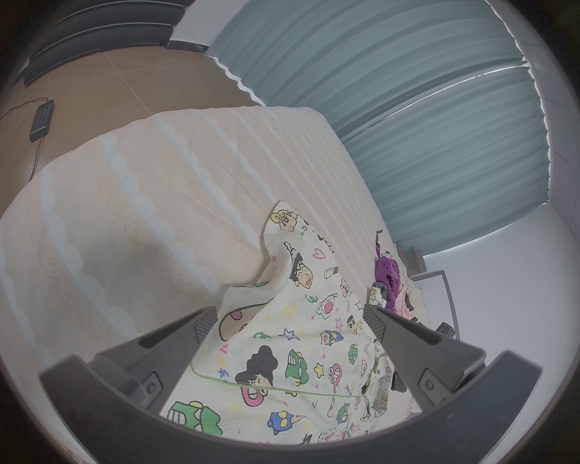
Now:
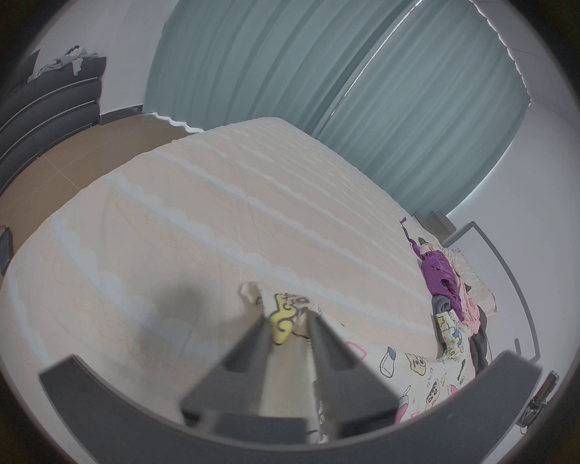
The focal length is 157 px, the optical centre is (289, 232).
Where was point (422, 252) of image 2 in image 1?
[382, 255]
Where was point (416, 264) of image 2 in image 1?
[372, 257]
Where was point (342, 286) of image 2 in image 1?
[322, 219]
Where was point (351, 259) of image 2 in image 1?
[331, 215]
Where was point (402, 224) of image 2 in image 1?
[378, 233]
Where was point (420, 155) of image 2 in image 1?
[421, 195]
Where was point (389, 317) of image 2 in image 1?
[340, 252]
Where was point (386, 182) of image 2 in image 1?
[384, 204]
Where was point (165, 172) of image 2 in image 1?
[261, 127]
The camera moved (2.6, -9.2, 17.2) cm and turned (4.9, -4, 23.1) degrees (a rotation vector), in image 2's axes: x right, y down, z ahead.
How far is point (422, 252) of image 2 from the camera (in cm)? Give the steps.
Match in image 1: (382, 255)
Lens distortion: too large to triangulate
Depth ≈ 44.1 cm
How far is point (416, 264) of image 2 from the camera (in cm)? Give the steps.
Match in image 1: (372, 257)
Lens distortion: too large to triangulate
Depth ≈ 36.1 cm
